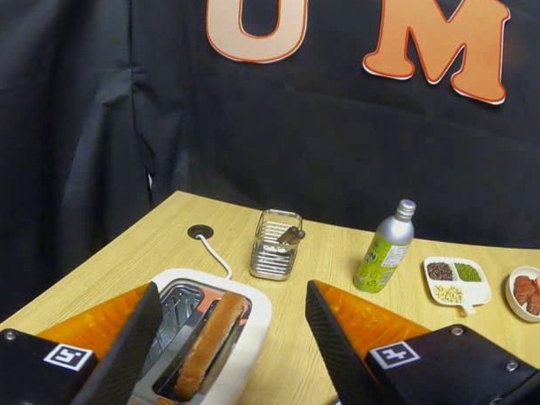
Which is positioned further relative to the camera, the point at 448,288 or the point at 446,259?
the point at 446,259

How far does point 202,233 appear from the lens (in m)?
0.576

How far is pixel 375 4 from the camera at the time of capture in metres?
0.461

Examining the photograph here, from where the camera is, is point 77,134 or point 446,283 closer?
point 446,283

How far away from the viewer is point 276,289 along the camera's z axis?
1.538 ft

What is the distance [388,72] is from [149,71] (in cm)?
67.9

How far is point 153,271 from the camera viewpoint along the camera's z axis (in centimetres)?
45.4

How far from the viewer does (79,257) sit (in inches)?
29.52

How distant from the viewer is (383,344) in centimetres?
8.8

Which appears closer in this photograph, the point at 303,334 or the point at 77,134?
the point at 303,334

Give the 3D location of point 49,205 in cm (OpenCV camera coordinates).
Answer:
(-58.6, 2.8, 61.5)

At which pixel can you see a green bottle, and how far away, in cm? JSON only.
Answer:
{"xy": [387, 251], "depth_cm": 42.0}

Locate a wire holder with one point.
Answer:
(275, 245)

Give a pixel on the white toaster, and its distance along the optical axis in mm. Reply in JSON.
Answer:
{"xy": [229, 371], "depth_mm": 171}

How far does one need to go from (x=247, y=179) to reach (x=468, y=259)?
0.654 meters

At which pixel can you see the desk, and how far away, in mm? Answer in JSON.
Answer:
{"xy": [281, 378], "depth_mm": 309}

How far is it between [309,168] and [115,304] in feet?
2.206

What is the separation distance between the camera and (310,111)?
2.175 ft

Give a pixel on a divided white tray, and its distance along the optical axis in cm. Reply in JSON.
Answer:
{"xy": [456, 281], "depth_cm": 47.8}

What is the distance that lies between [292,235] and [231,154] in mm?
484

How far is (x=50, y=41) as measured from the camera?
0.445 meters

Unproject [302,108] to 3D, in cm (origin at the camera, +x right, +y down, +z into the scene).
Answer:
(8.3, -26.0, 66.5)
